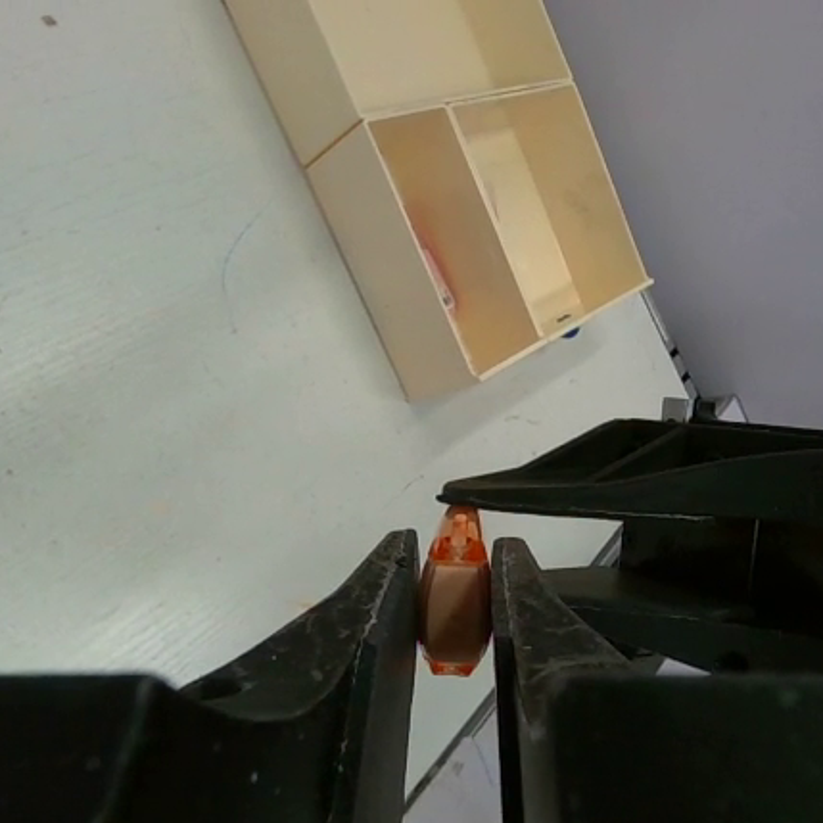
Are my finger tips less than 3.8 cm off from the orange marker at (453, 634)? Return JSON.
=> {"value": true}
